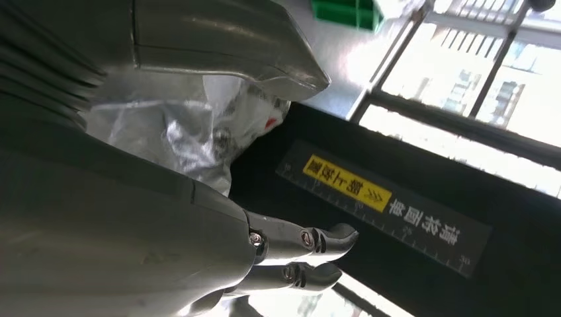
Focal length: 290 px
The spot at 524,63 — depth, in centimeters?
269.6 centimeters
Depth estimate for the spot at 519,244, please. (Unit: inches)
9.0 inches
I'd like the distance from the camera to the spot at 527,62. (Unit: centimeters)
269.5 centimeters
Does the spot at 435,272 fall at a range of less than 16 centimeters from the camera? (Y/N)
N
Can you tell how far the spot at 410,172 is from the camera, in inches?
10.9 inches
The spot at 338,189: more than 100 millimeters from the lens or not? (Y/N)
Y
